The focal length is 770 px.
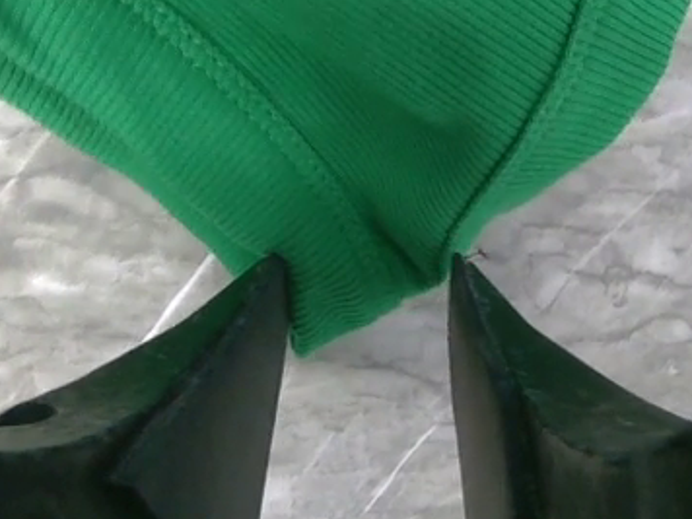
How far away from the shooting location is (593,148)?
0.543 ft

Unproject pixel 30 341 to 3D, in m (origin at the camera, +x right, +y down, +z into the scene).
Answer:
(-0.065, 0.017, 0.165)

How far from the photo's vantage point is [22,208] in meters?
0.151

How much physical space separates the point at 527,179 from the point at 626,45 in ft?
0.114

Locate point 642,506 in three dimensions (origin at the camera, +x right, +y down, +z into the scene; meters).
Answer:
(0.017, 0.014, 0.043)

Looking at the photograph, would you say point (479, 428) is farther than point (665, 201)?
No

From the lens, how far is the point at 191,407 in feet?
0.279

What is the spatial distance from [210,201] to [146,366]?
61 millimetres

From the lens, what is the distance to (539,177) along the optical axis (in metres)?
0.164

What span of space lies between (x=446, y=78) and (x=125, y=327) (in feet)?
0.281

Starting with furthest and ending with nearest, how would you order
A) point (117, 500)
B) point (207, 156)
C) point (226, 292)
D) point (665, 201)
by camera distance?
1. point (665, 201)
2. point (207, 156)
3. point (226, 292)
4. point (117, 500)

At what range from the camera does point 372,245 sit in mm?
163

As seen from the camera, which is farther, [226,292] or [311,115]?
[311,115]

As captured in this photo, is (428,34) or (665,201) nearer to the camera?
(428,34)

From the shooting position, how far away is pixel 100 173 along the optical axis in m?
0.151

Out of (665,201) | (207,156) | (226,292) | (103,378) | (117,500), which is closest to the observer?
(117,500)

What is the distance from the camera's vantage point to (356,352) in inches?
7.27

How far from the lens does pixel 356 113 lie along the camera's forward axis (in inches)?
5.98

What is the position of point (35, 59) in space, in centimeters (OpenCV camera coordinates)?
(-5.4, -3.5, 13.4)

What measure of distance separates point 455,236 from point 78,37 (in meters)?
0.083

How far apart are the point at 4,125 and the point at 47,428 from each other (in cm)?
8.8

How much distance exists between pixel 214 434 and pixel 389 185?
0.076 m

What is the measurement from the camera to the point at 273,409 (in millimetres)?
137
